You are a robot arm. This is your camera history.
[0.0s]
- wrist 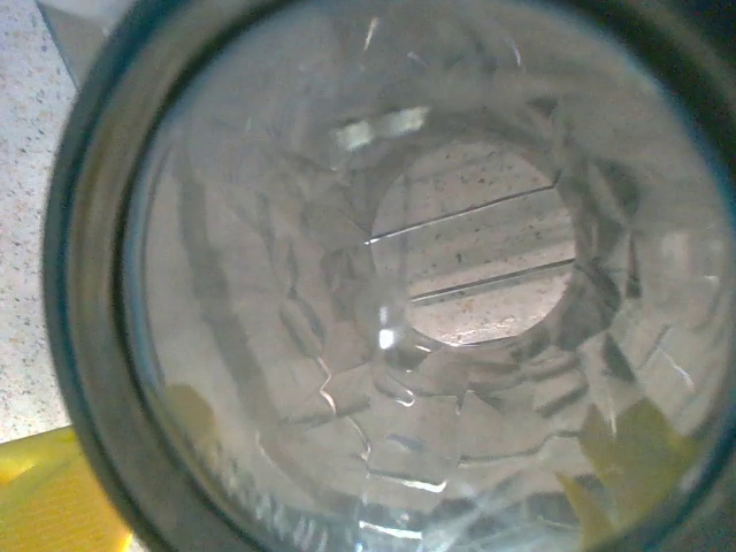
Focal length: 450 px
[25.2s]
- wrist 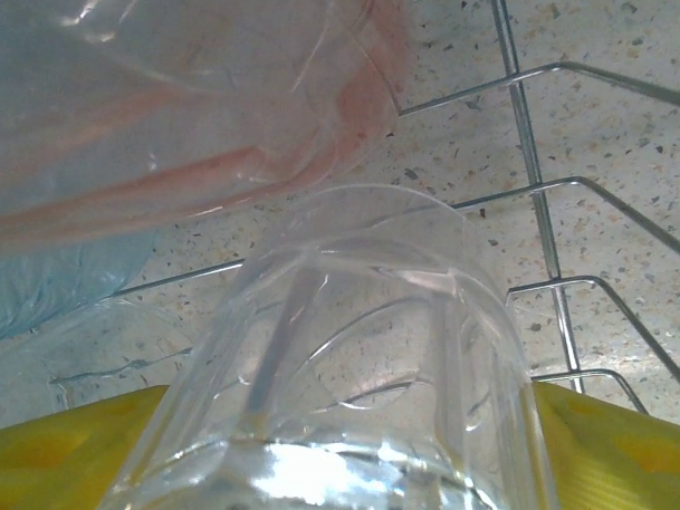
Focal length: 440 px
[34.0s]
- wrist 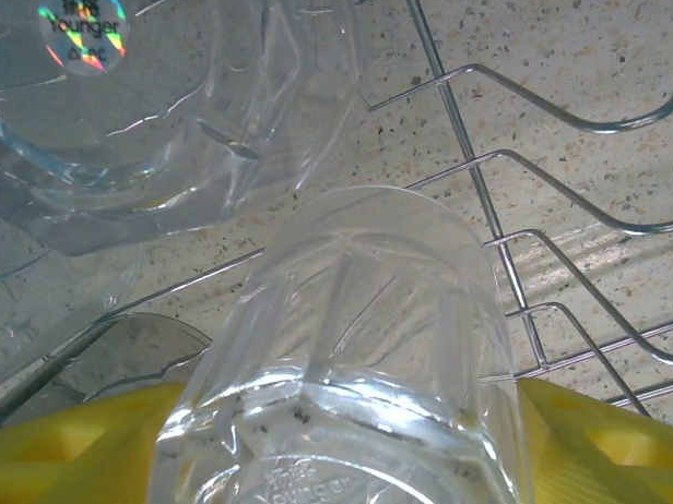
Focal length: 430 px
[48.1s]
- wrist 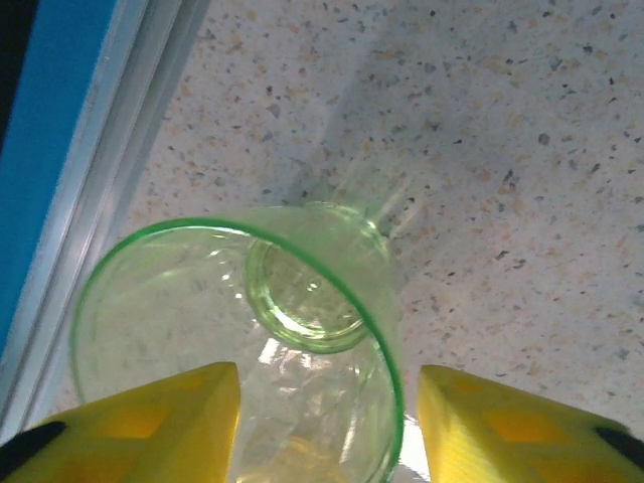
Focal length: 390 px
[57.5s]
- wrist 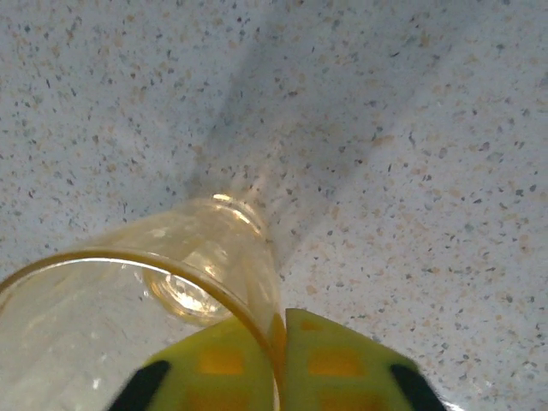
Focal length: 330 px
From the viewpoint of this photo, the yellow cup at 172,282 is 0.14 meters away.
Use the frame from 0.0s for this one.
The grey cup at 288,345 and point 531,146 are 0.14 meters apart.
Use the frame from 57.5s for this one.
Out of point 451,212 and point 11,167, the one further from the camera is point 11,167.
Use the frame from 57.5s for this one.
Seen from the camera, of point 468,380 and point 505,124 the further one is point 468,380.
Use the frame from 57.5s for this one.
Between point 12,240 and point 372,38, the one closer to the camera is point 372,38.
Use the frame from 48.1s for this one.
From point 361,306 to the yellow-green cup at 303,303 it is 0.09 meters.
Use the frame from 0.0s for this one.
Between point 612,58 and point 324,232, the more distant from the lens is point 324,232.
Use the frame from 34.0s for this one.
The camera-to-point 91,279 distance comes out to 0.20 meters.
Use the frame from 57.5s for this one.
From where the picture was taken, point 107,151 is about 0.15 meters away.
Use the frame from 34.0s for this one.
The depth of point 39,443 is 0.07 meters.
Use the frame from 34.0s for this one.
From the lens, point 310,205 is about 0.18 meters away.
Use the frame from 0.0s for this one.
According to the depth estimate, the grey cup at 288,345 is 0.22 meters from the camera.
